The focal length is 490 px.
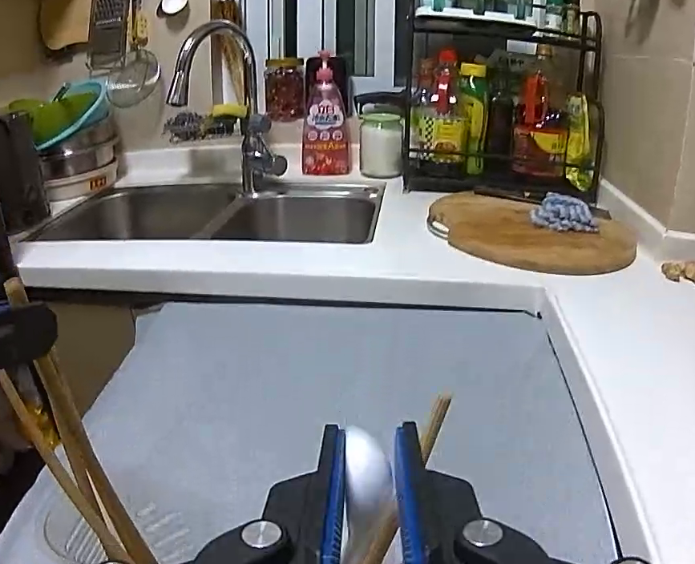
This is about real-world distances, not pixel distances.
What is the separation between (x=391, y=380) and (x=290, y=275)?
0.690ft

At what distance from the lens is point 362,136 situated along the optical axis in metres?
1.05

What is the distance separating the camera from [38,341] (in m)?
0.14

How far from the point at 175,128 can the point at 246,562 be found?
104.9cm

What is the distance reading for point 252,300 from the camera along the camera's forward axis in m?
0.67

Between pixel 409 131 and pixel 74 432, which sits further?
pixel 409 131

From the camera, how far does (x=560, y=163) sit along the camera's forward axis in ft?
3.00

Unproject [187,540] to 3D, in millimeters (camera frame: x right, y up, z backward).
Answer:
(-125, -196, -327)

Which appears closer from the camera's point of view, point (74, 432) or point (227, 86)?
point (74, 432)

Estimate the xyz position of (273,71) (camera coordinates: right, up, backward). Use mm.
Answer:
(-176, 499, -1082)

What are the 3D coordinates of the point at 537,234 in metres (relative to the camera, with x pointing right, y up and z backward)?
(0.289, 0.076, -0.712)

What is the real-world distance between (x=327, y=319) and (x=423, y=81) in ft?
1.95

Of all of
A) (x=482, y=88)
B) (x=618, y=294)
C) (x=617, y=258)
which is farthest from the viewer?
(x=482, y=88)

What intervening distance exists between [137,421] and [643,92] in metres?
0.90

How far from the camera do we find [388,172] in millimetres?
1069

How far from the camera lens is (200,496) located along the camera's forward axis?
36.8 centimetres

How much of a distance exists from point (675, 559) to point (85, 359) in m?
0.86

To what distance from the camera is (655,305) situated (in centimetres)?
55.0

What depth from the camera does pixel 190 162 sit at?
118.1 centimetres

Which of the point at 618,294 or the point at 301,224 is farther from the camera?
the point at 301,224

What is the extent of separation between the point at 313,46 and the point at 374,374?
939 mm

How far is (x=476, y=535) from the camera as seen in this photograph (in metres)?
0.07

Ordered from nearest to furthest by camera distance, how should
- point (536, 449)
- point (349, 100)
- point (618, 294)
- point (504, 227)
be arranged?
point (536, 449) → point (618, 294) → point (504, 227) → point (349, 100)
